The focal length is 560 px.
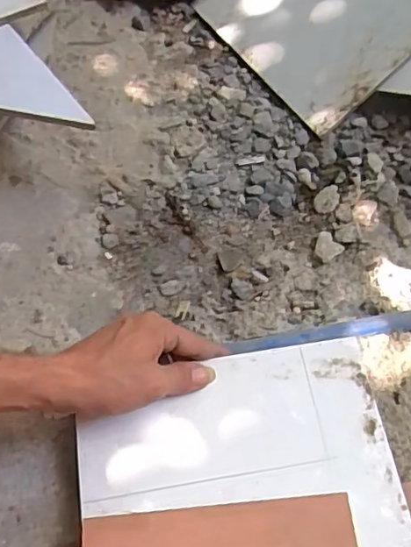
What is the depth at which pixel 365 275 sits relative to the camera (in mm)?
601

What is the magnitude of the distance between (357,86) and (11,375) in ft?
1.710

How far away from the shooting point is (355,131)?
0.696m

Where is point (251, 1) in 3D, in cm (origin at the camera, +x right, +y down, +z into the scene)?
(6.3, -37.2, 76.4)

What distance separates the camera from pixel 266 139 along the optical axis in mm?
694

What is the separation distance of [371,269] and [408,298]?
0.051 meters

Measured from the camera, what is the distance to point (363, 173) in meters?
0.666

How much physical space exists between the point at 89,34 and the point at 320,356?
1.787 ft

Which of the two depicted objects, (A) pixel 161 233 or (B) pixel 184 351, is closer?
(B) pixel 184 351

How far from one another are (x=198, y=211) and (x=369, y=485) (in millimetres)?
343

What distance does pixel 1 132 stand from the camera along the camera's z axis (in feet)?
2.216

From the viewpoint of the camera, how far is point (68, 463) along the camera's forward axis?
0.492m

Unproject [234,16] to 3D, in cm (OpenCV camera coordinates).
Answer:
(3.9, -35.4, 76.9)

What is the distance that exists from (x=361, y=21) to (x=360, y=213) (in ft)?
0.794

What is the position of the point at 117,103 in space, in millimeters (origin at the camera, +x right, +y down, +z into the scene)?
(-109, -211, 698)

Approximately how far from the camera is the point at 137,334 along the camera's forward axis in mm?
435

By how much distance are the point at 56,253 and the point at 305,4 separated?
1.487ft

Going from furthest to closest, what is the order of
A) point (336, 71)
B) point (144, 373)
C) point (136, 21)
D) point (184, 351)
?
1. point (136, 21)
2. point (336, 71)
3. point (184, 351)
4. point (144, 373)

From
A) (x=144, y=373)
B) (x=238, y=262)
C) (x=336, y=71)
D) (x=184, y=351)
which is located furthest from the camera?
(x=336, y=71)

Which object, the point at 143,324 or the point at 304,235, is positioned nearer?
the point at 143,324

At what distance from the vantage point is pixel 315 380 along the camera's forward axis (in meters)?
0.485

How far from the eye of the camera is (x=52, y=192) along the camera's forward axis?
25.09 inches

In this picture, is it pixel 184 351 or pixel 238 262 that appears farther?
pixel 238 262
